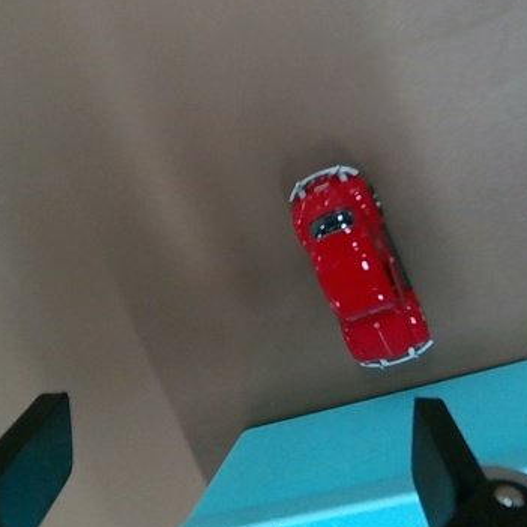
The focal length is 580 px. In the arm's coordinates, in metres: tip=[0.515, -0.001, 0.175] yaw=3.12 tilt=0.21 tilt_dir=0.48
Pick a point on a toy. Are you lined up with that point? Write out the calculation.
Toy: at (337, 209)
Spot straight below the gripper: (314, 255)
Error right in the image ≈ 0.011 m
Error up in the image ≈ 0.024 m
Image right, in the arm's axes = (cos(yaw), sin(yaw)) = (cos(3.12), sin(3.12)) = (-1.000, 0.022)
Image up, in the arm's axes = (-sin(yaw), cos(yaw)) = (-0.022, -1.000)
Move = error right × image right + error up × image up = 0.011 × (-1.000, 0.022) + 0.024 × (-0.022, -1.000) = (-0.012, -0.024) m
Goal = tip + move = (0.515, -0.001) + (-0.012, -0.024) = (0.503, -0.025) m
Length of the move = √((-0.012)² + (-0.024)²) = 0.027 m
Lined up (within 0.02 m)? 0.027 ≥ 0.02, so no
